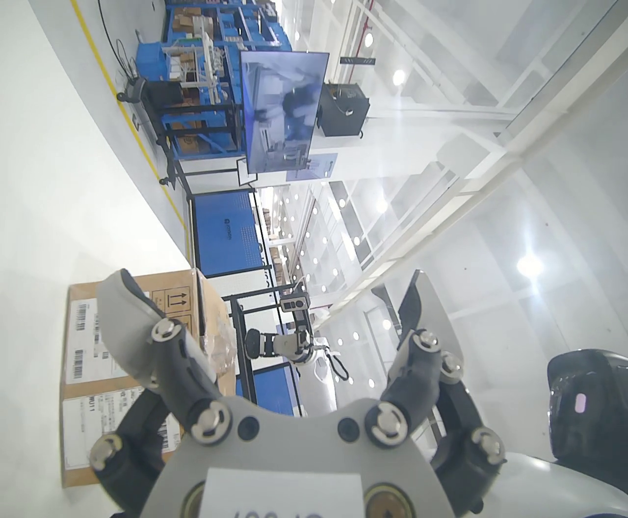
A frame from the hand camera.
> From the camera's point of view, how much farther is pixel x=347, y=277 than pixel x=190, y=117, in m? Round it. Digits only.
3.5
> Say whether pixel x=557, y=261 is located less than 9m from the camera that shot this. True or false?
true
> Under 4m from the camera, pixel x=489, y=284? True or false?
false
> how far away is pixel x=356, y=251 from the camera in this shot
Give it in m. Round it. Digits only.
6.1
